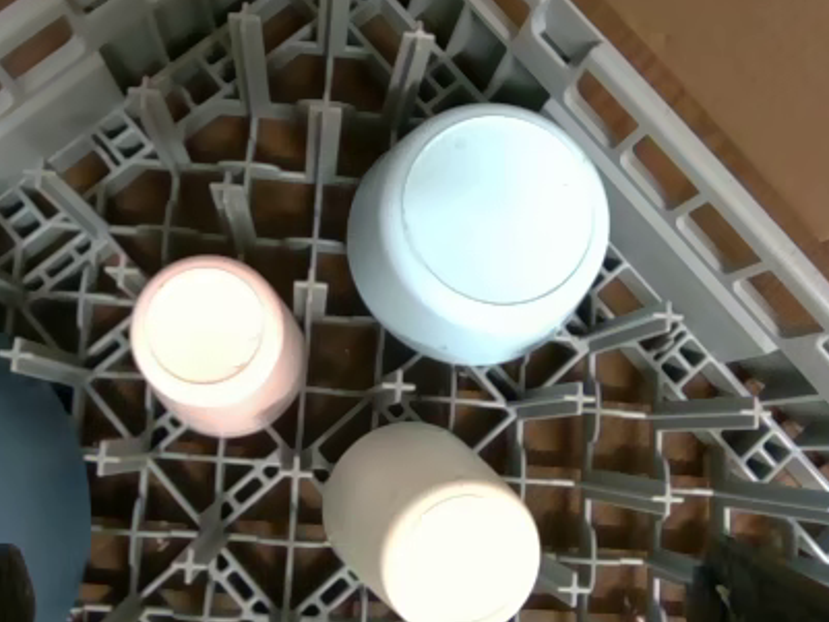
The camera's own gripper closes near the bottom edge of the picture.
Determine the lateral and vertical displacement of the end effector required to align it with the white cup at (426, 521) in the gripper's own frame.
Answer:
Right: 25 millimetres; down: 74 millimetres
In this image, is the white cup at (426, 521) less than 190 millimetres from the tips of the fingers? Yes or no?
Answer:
Yes
